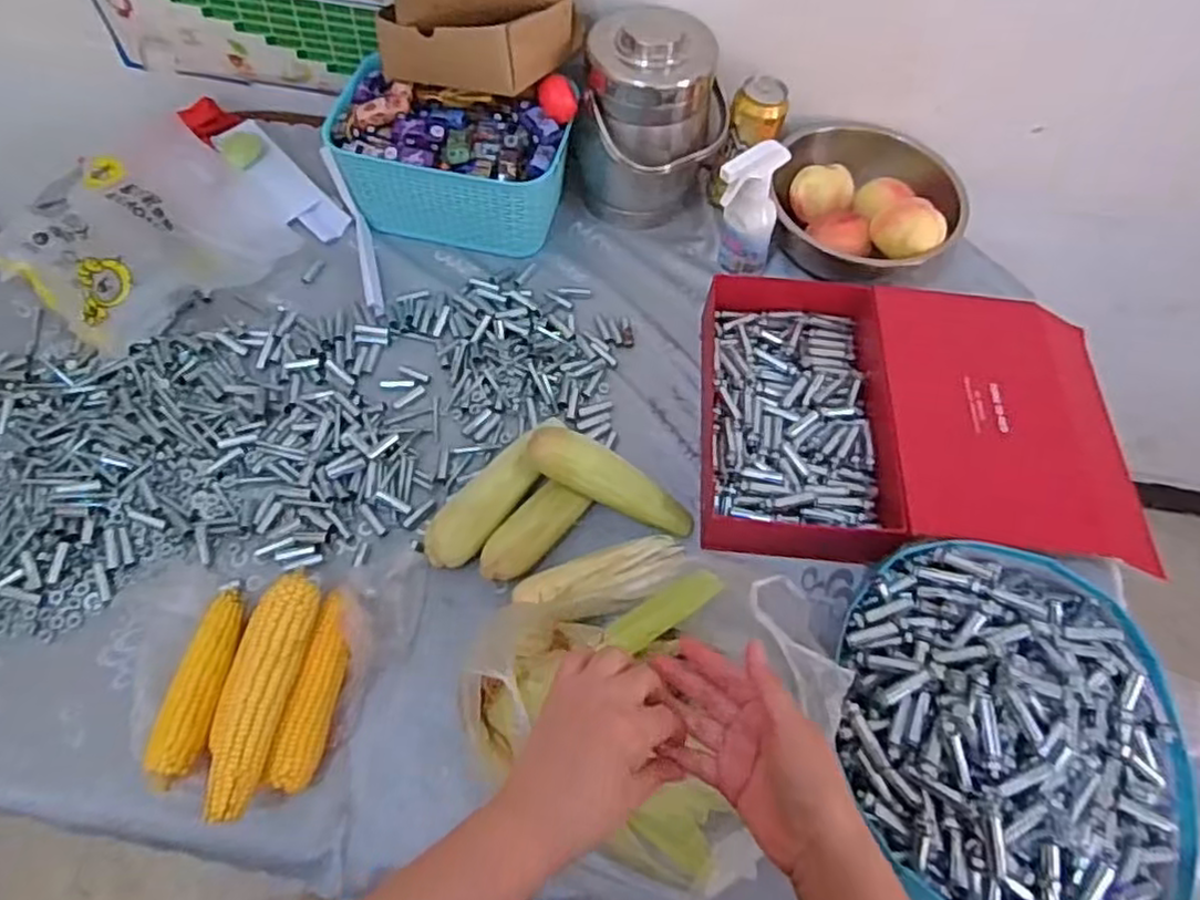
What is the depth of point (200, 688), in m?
0.63
